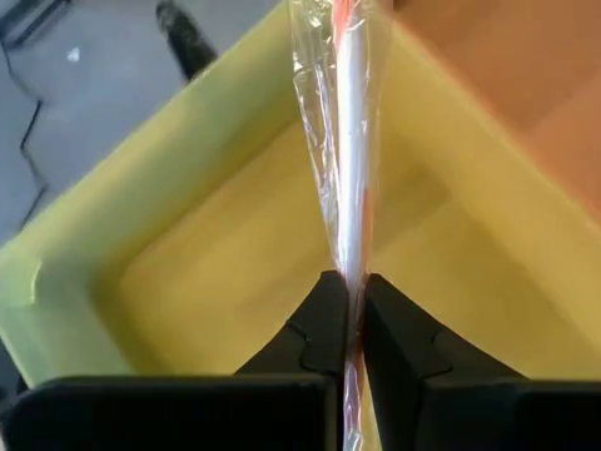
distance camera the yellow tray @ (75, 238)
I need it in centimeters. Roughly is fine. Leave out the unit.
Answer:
19
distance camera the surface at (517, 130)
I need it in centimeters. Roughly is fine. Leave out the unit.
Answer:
20
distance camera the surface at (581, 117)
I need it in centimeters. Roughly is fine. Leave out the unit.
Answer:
19
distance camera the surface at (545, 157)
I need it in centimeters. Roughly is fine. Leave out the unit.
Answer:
19
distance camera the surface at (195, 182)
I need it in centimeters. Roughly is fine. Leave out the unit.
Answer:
21
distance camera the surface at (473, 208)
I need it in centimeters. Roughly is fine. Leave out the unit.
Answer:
19
